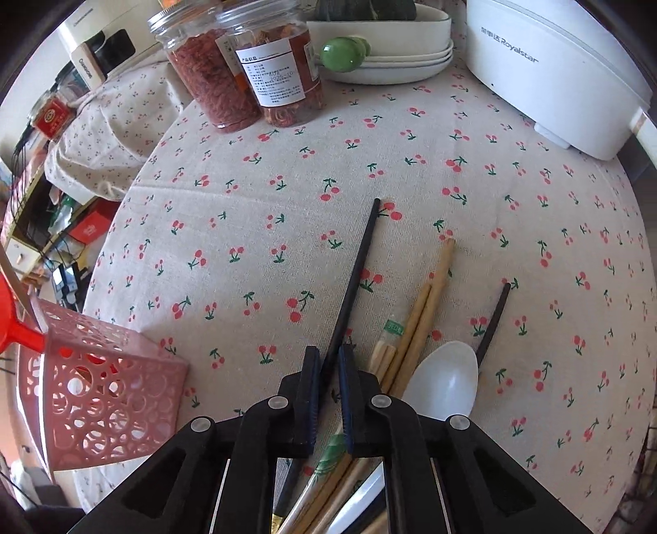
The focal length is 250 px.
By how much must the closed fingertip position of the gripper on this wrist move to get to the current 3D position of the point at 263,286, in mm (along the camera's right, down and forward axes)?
(-40, -38, 14)

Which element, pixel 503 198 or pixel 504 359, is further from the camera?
pixel 503 198

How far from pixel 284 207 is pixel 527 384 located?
0.183 metres

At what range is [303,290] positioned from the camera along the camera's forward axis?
0.139 meters

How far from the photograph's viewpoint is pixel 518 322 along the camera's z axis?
113mm

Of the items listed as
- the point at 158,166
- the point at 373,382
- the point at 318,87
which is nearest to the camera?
the point at 373,382

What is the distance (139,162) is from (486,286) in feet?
1.991

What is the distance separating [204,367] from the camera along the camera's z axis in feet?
0.447

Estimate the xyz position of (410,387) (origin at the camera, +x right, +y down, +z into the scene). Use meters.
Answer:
(0.037, 0.046, 0.107)

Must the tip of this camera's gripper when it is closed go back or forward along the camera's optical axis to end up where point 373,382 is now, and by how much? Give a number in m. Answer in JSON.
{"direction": "back", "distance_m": 0.033}

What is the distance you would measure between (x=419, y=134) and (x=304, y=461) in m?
0.228

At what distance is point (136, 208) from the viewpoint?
7.45 inches

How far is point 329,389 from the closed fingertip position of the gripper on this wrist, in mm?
16

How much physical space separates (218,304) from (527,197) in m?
0.222

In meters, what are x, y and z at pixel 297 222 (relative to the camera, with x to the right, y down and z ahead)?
(-0.021, -0.041, 0.151)

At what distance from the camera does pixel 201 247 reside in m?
0.159

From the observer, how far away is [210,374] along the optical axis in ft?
0.440

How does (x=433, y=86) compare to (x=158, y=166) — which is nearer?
(x=433, y=86)

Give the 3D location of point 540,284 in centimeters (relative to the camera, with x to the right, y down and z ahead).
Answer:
(12.9, -0.3, 11.6)

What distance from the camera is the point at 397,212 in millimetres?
143

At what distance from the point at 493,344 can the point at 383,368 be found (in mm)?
63

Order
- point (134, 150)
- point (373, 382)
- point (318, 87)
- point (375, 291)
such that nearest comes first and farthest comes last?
point (373, 382)
point (375, 291)
point (318, 87)
point (134, 150)

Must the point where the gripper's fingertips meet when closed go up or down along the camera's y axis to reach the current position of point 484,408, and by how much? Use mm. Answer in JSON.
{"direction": "down", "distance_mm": 26}

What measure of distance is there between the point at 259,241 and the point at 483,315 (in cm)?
13.8

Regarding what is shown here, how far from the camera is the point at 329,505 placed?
0.099 meters

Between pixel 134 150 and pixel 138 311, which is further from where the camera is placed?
pixel 134 150

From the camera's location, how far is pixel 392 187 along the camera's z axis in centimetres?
14.8
